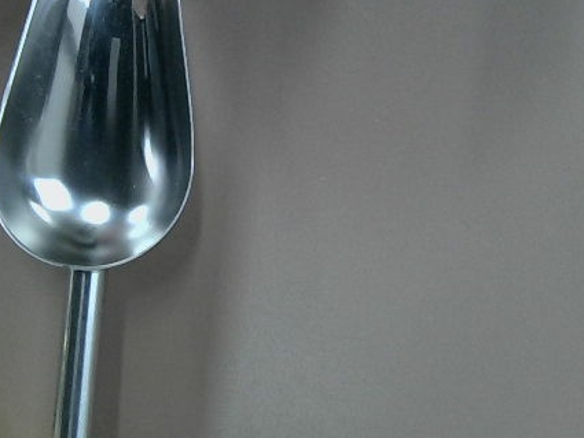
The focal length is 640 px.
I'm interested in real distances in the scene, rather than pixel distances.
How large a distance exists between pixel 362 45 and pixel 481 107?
0.067 meters

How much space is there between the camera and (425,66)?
12.51 inches

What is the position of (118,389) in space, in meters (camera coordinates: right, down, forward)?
(-0.096, 0.094, 0.351)

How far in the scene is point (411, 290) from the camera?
335mm

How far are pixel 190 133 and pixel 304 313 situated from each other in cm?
11.4

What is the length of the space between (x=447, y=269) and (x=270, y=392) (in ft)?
0.379

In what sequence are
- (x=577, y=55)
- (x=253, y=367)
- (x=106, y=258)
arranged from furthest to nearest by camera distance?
(x=253, y=367) > (x=577, y=55) > (x=106, y=258)

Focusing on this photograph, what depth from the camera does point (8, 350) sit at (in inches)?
13.82

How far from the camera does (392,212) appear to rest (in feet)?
1.081

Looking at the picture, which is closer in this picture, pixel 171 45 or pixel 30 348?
pixel 171 45

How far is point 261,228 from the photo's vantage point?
334mm

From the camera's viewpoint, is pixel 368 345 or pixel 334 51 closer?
pixel 334 51

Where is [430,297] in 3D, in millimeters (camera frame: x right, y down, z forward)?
(72, 41, 335)

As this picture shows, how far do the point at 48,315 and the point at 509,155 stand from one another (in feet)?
0.848

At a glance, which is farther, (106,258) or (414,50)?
(414,50)

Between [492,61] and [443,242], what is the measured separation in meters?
0.094

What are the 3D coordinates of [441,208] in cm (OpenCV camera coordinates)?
(7.7, -0.6, 32.8)

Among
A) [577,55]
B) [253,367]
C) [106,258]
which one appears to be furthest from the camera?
[253,367]

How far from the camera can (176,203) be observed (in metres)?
0.292

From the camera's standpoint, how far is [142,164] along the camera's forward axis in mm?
300

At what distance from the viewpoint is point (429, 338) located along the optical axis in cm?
33.9

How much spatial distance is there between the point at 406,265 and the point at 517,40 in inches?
4.92

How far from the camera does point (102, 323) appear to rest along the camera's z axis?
346mm
